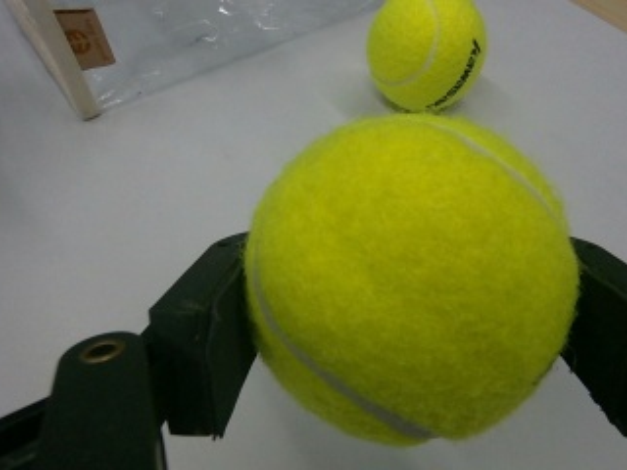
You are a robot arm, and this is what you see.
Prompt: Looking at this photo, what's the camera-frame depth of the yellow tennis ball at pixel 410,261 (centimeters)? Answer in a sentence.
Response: The camera is separated from the yellow tennis ball at pixel 410,261 by 6.4 cm.

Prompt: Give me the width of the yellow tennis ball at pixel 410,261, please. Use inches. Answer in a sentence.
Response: The true width of the yellow tennis ball at pixel 410,261 is 2.3 in.

